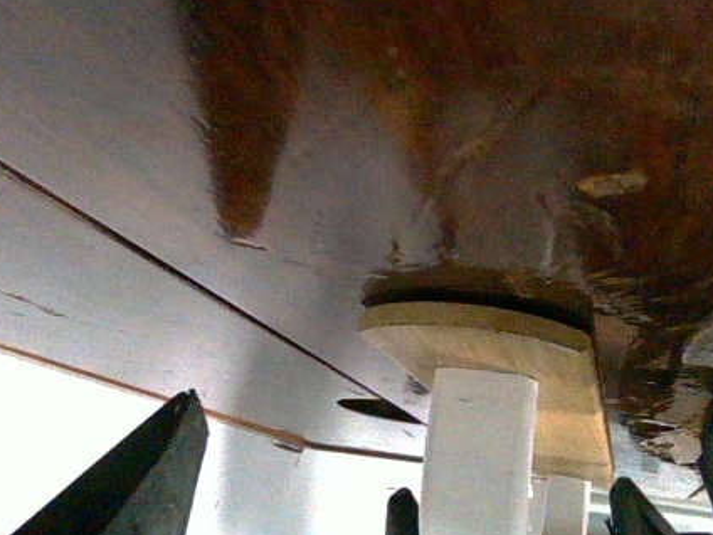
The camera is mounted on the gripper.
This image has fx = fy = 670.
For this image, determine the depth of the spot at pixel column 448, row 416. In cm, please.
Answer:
8.3
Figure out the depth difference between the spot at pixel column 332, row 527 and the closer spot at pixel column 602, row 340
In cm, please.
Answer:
33.7
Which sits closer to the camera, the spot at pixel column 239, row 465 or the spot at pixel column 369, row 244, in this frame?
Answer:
spot at pixel column 369, row 244
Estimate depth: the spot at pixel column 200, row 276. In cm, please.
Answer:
8.4
